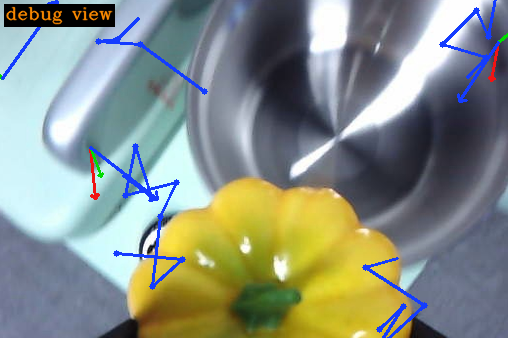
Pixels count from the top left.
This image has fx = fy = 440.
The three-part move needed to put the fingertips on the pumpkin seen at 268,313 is 0.1 cm to the left, 1.6 cm up and 1.5 cm back.
